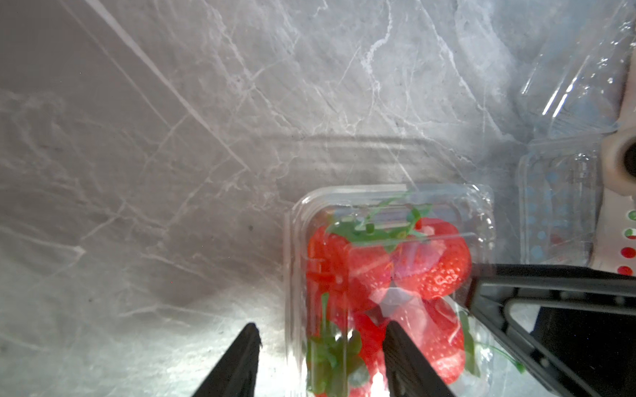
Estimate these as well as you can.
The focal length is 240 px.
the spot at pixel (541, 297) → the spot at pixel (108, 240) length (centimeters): 18.2
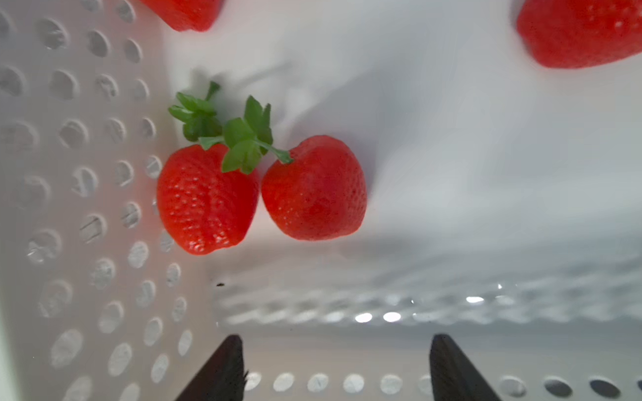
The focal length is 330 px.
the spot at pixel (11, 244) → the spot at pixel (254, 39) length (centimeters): 10.4
